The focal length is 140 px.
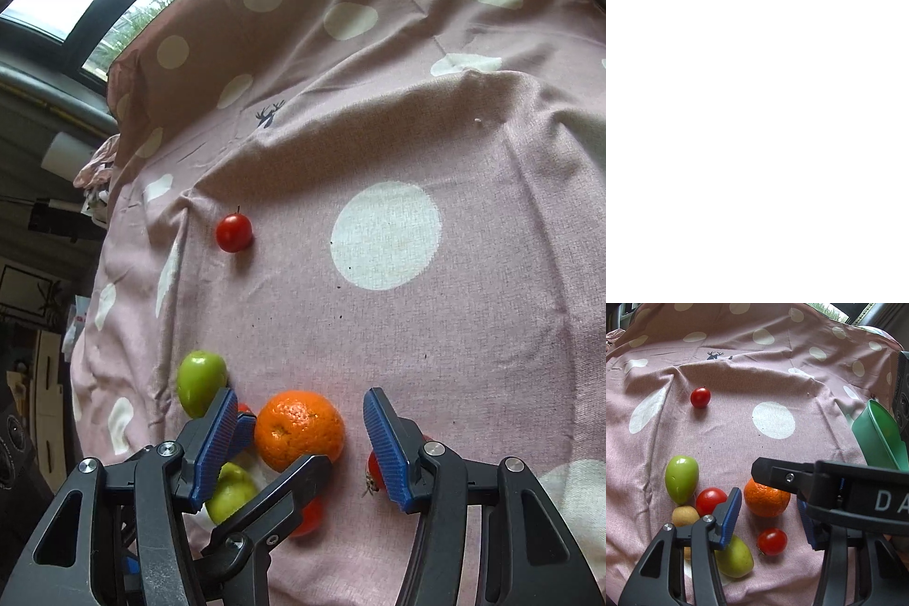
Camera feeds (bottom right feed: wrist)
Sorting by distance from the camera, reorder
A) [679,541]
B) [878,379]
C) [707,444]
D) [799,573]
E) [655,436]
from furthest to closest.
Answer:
[878,379] → [707,444] → [655,436] → [799,573] → [679,541]

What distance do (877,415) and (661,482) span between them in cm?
40.2

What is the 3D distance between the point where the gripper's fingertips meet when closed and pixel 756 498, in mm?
23

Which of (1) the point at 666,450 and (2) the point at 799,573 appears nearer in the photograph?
(2) the point at 799,573

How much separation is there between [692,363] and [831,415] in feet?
0.783

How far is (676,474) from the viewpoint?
103mm

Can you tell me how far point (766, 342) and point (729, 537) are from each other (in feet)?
1.382

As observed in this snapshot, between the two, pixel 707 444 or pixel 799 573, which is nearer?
pixel 799 573

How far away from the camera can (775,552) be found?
102 mm

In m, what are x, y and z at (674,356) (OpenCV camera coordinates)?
(-0.182, -0.205, 0.213)

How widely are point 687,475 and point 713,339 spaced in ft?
1.176

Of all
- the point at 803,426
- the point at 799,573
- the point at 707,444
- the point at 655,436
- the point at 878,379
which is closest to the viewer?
the point at 799,573

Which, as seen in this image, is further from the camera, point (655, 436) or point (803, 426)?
point (803, 426)

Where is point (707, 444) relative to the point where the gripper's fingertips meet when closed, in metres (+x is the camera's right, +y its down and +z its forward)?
(-0.070, -0.047, 0.027)

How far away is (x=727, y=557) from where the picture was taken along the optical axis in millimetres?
82

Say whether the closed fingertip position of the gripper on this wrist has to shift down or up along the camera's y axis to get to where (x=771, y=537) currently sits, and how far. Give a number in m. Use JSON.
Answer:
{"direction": "down", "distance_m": 0.036}

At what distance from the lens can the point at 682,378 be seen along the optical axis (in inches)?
6.33

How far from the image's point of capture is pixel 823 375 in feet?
1.094

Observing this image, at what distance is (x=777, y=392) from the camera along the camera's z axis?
0.723 feet

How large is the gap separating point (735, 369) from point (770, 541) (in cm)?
22.6

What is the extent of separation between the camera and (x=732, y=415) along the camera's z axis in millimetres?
184

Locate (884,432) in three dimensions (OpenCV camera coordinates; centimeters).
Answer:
(30.9, -5.6, 24.7)

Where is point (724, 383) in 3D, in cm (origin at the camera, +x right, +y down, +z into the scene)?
(-5.2, -10.7, 19.5)

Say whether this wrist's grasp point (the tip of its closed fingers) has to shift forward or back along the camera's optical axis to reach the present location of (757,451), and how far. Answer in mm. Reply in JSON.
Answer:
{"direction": "forward", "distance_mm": 40}

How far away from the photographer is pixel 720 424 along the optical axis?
173mm

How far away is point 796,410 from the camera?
221 mm

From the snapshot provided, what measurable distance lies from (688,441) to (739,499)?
9.2 centimetres
